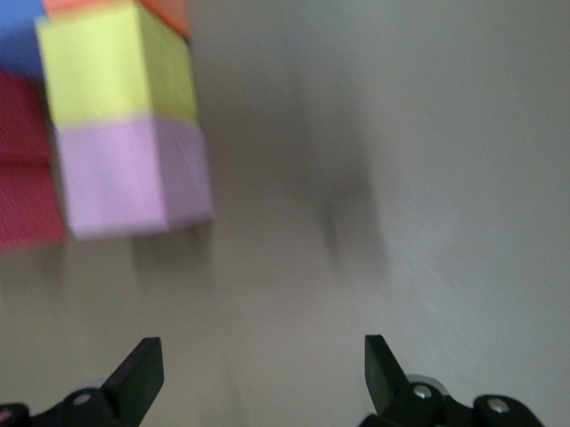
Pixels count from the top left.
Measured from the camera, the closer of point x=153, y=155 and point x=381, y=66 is point x=153, y=155.
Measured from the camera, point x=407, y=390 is 10.6 centimeters away.
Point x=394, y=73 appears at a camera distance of 20.9 centimeters.
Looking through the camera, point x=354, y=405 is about 23.5 centimeters away.
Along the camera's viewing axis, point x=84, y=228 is 18.0 centimeters out.
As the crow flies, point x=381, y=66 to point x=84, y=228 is 19.4 centimeters.
